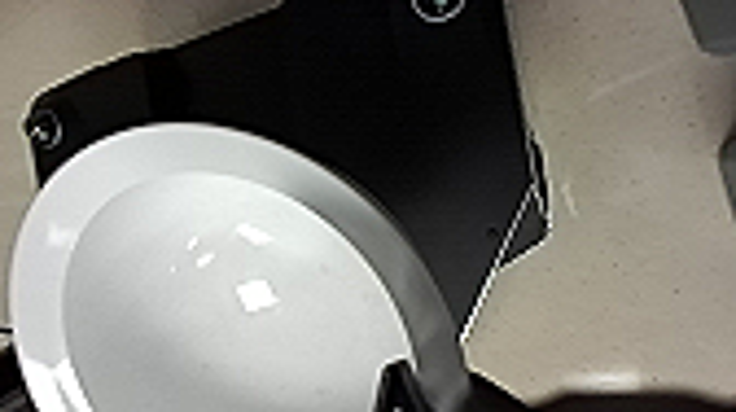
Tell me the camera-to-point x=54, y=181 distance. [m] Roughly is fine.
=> 0.16 m
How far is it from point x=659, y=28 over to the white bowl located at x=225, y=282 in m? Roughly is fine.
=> 0.69 m
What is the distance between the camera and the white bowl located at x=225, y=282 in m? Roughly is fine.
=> 0.17 m
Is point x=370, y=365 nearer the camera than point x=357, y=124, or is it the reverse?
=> point x=370, y=365
